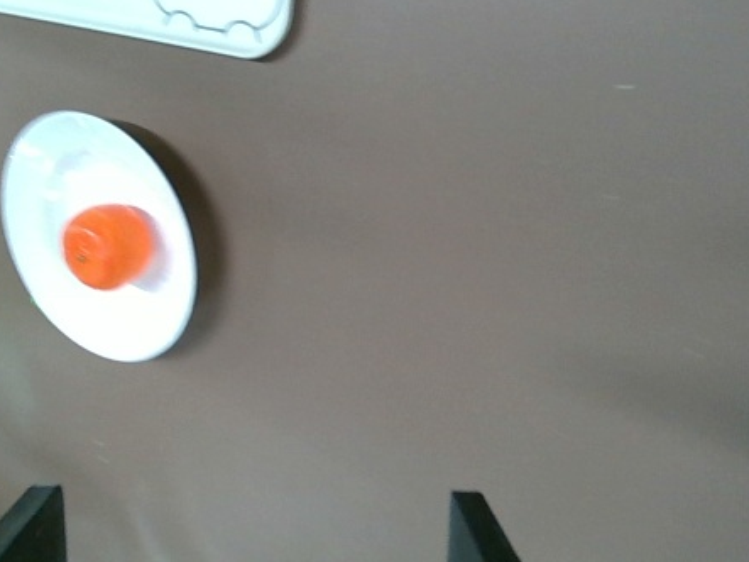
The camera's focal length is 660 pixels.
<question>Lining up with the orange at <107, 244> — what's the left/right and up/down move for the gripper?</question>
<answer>left: 14.7 centimetres and up: 3.5 centimetres</answer>
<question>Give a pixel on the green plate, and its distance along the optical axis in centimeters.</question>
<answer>I can't tell, because I don't see any green plate.</answer>
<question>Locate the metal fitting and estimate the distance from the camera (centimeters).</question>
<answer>I can't find the metal fitting in this picture.</answer>
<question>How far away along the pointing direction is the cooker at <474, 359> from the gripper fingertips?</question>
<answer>I don't see the cooker anywhere in the frame.</answer>
